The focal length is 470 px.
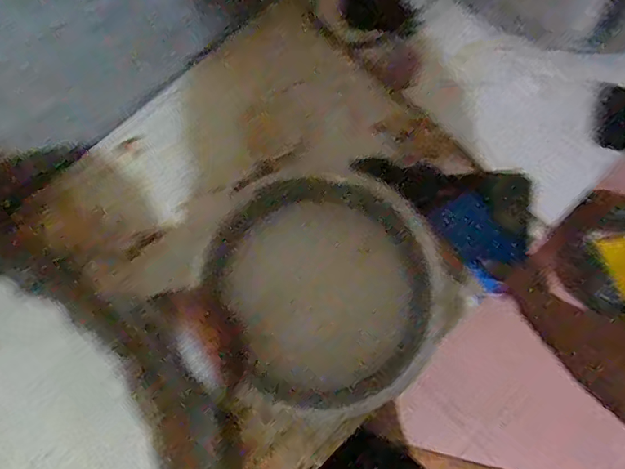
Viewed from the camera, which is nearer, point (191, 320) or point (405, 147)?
point (191, 320)

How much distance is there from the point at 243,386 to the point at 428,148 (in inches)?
18.21

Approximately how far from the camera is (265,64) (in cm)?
72.8

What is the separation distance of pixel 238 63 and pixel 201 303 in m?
0.369

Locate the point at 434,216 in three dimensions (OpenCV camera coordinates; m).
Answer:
(0.189, -0.027, 0.732)

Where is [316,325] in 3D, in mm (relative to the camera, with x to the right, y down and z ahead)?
(6, 136, 706)

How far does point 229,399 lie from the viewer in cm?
68.0

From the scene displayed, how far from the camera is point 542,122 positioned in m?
0.770

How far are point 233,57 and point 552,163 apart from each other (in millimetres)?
558

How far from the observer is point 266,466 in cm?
66.2

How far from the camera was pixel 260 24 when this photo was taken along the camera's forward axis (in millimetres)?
694

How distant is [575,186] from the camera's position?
80.0 cm

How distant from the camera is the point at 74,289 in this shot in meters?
0.684

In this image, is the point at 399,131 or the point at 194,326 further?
the point at 399,131

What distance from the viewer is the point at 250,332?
70.1 cm

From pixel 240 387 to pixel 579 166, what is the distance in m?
0.641

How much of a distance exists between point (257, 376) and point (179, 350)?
0.120m

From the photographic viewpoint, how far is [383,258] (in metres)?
0.670

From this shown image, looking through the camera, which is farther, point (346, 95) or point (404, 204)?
point (346, 95)

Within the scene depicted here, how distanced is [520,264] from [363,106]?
34.3cm

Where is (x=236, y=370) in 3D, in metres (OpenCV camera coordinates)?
(-0.112, 0.200, 0.693)
